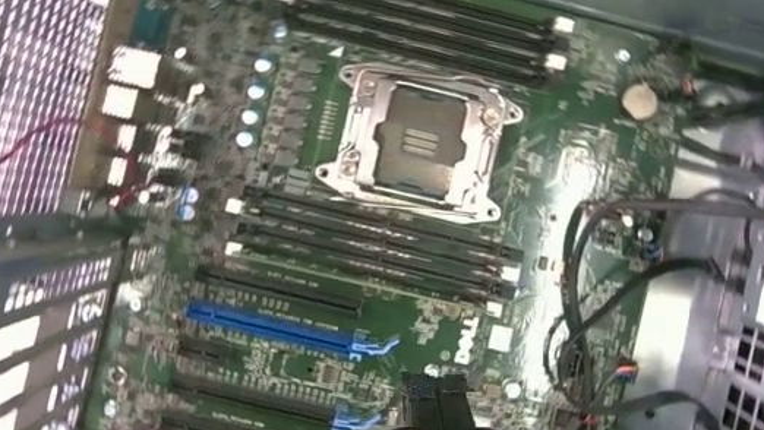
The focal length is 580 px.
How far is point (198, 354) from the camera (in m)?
0.306
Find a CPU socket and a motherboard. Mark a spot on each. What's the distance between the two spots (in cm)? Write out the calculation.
CPU socket: at (423, 132), depth ≈ 31.5 cm
Motherboard: at (384, 145), depth ≈ 31.4 cm
Difference across the image ≈ 2.3 cm
Depth difference = 31.5 - 31.4 = 0.1 cm
Straight-line distance = √(difference across the image² + depth difference²) = √(2.3² + 0.1²) = 2.3 cm
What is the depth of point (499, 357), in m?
0.316
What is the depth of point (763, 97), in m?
0.341
